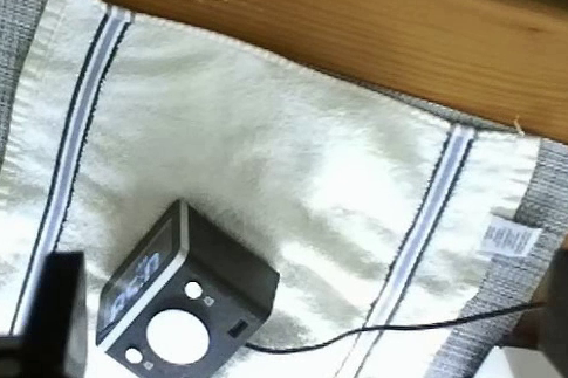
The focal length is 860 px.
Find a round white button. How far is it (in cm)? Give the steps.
Position in the image: (177, 331)
Edges: (147, 326), (208, 347)
Span in the image = √((208 - 147)² + (347 - 326)²) = 65 px
True span ≈ 4.0 cm
Depth = focal length × true span / span in the image = 860 × 4.0 / 65 = 52.9 cm
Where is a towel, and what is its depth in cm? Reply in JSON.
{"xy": [354, 185], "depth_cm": 53.4}
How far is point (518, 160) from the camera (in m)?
0.51
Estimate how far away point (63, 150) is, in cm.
56.8
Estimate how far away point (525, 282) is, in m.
0.54
